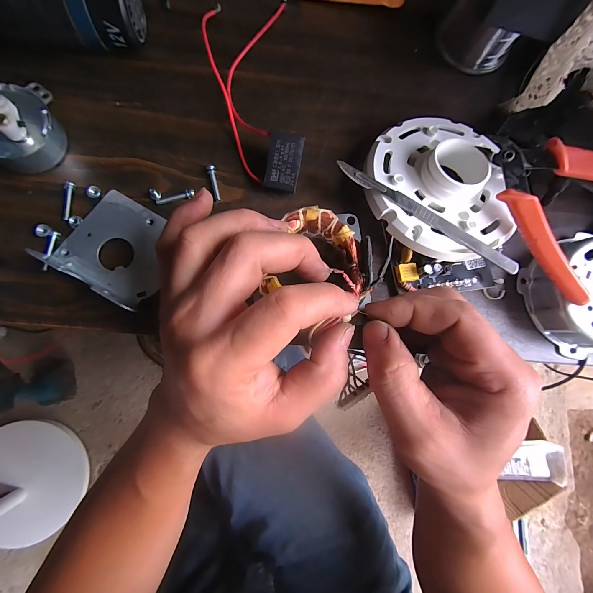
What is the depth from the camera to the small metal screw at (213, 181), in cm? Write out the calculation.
Opposite edges: (210, 164), (216, 202)
Real span parallel to the image plane ≈ 2.8 cm
Span in the image = √((216 - 210)² + (202 - 164)²) = 38 px
Focal length ≈ 290 px
Depth = focal length × real span / span in the image = 290 × 2.8 / 38 = 21.4 cm
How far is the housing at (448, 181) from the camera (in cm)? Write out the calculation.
Opposite edges: (364, 192), (502, 191)
Real span parallel to the image plane ≈ 9.9 cm
Span in the image = √((502 - 364)² + (192 - 191)²) = 138 px
Depth = focal length × real span / span in the image = 290 × 9.9 / 138 = 20.8 cm
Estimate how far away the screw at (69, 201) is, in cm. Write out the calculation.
Opposite edges: (70, 181), (67, 222)
Real span parallel to the image plane ≈ 2.8 cm
Span in the image = √((70 - 67)² + (222 - 181)²) = 41 px
Depth = focal length × real span / span in the image = 290 × 2.8 / 41 = 19.8 cm
